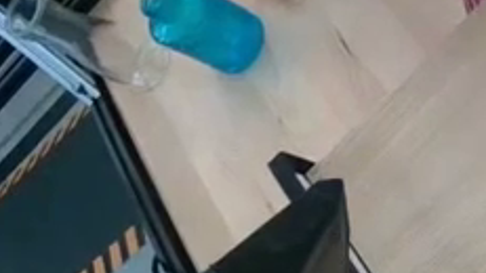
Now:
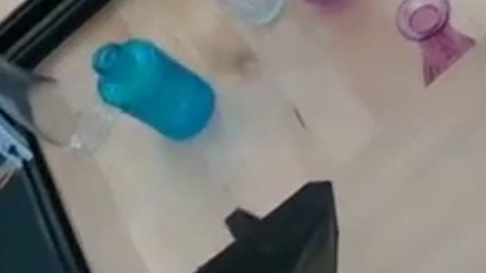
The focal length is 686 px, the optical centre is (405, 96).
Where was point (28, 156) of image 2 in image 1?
[96, 94]
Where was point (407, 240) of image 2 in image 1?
[447, 176]
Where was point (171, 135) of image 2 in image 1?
[224, 69]
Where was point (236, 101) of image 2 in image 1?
[285, 32]
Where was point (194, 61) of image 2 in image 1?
out of view
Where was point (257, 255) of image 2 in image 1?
on the gripper
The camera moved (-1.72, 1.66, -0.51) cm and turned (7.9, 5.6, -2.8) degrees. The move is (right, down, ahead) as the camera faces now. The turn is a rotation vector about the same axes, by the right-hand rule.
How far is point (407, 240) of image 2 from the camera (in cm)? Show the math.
Match in image 1: (447, 176)
Lens distortion: small
Corrected for the turn = (447, 176) rotated by (-7.9, -5.6, 2.8) degrees = (374, 274)
Parallax in y = 274 - 240 = 34 px
Pixels from centre = 274 - 96 = 178 px
Depth = (focal length × move down - pixels from centre × move ahead) / parallax = (686 × 1.66 - 178 × (-0.51)) / 34 = (1138.76 - (-90.78)) / 34 = 1229.54 / 34 = 36.2 cm
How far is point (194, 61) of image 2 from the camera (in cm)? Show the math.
Match in image 1: out of view, so can't triangulate
Estimated depth ≈ 66.5 cm
